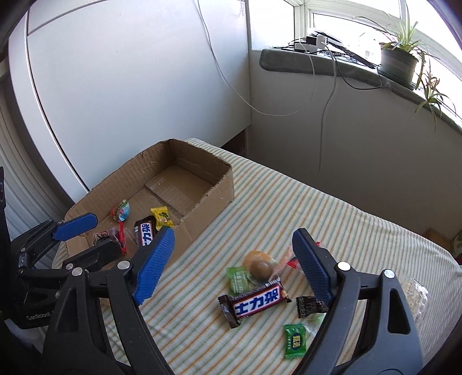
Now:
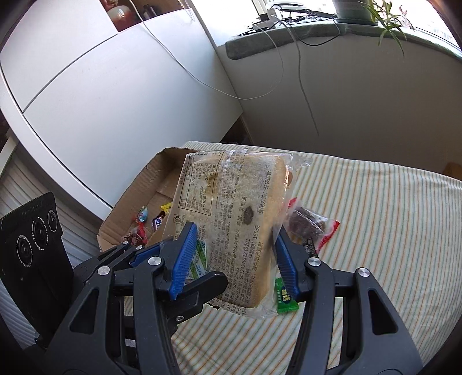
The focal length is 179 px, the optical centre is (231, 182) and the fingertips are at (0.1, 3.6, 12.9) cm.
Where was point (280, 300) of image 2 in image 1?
[289, 346]
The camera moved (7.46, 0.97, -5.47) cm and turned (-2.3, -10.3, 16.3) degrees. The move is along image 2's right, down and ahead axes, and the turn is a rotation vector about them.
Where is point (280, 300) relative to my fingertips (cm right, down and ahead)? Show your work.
Match in image 1: (289, 346)
Lens distortion: too large to triangulate
Depth: about 16.3 cm
Right of the camera: about 5.4 cm
Down from the camera: about 13.3 cm
From the fingertips = (right, down, depth) - fingertips = (5.4, 13.3, 16.3) - (0.1, 3.6, 12.9) = (5.3, 9.7, 3.4) cm
Between the fingers? no
